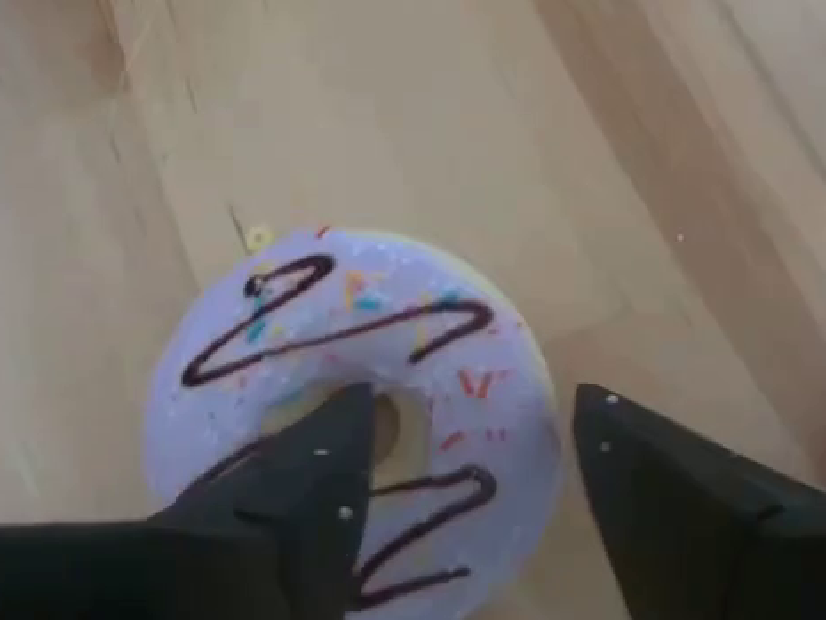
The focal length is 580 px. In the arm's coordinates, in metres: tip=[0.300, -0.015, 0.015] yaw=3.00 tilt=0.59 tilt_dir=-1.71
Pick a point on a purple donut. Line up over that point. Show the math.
Purple donut: at (476, 413)
Going straight down, the gripper lands at: (483, 408)
Gap right in the picture ≈ -0.001 m
Gap up in the picture ≈ -0.001 m
Picture right, in the arm's axes = (cos(yaw), sin(yaw)) = (cos(3.00), sin(3.00)) = (-0.990, 0.141)
Picture up, in the arm's axes = (-sin(yaw), cos(yaw)) = (-0.141, -0.990)
Move = gap right × picture right + gap up × picture up = -0.001 × (-0.990, 0.141) + (-0.001) × (-0.141, -0.990) = (0.001, 0.001) m
New position = tip + move = (0.300, -0.015) + (0.001, 0.001) = (0.301, -0.014) m
Length of the move = √(0.001² + 0.001²) = 0.001 m
Lined up before the move (within 0.02 m)? 0.001 < 0.02, so yes
